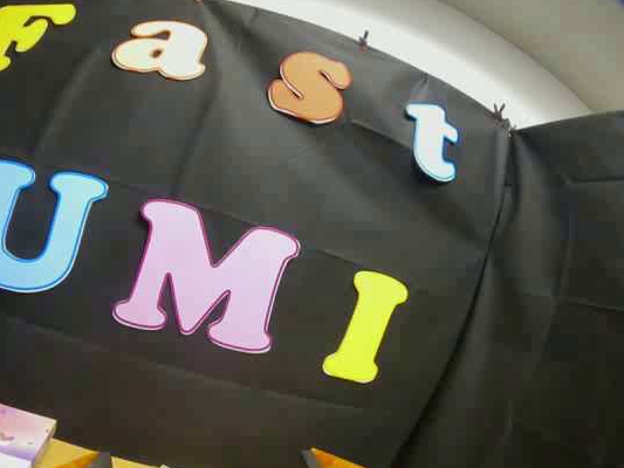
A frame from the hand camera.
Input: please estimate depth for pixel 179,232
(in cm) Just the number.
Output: 78.6
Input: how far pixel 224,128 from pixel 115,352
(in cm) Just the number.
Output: 64.1
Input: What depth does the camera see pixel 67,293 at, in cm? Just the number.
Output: 67.9
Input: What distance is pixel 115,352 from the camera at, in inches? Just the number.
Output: 27.2
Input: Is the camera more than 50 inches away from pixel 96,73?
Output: nope
